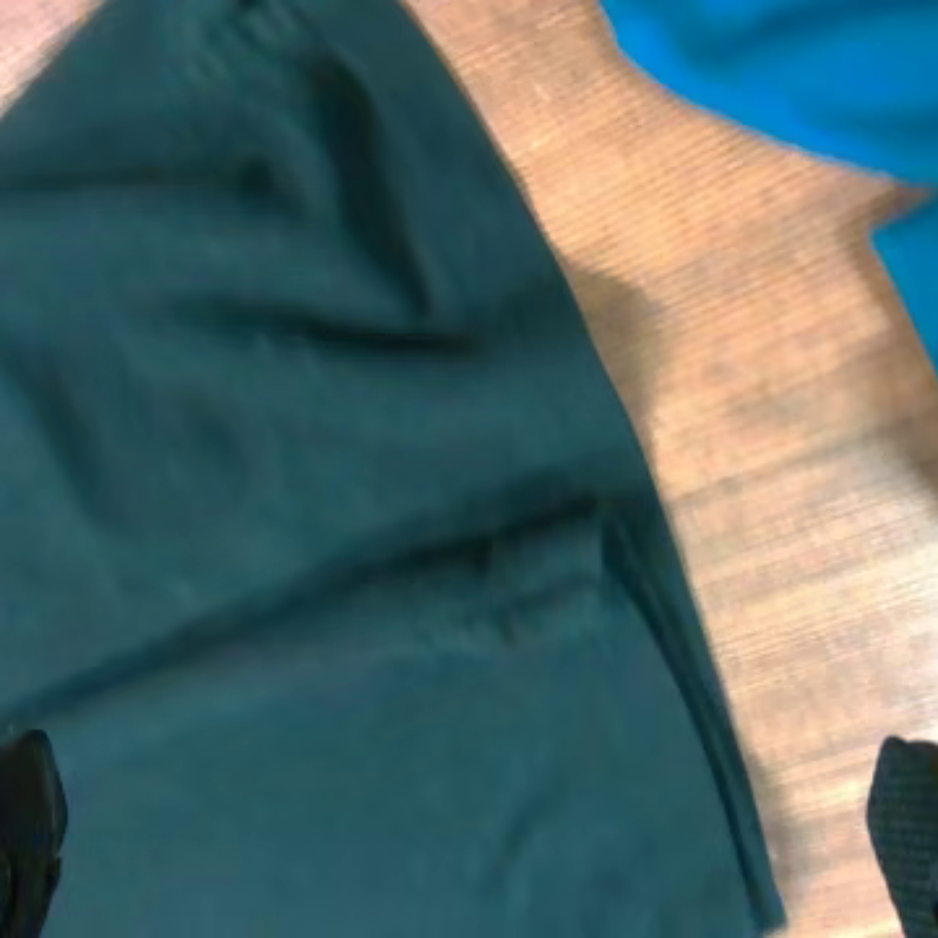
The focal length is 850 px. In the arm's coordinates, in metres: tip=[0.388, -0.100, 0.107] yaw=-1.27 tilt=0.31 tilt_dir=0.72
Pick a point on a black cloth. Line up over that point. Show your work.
Black cloth: at (155, 472)
Spot straight below the gripper: (548, 541)
Error right in the picture ≈ -0.103 m
Error up in the picture ≈ 0.014 m
Picture right, in the arm's axes = (cos(yaw), sin(yaw)) = (cos(-1.27), sin(-1.27)) = (0.296, -0.955)
Picture up, in the arm's axes = (-sin(yaw), cos(yaw)) = (0.955, 0.296)
Move = error right * picture right + error up * picture up = -0.103 * (0.296, -0.955) + 0.014 * (0.955, 0.296) = (-0.017, 0.103) m
Goal = tip + move = (0.388, -0.100) + (-0.017, 0.103) = (0.371, 0.003) m
Length of the move = sqrt((-0.017)^2 + 0.103^2) = 0.104 m
Lined up before moving (within 0.02 m)? 0.104 >= 0.02, so no
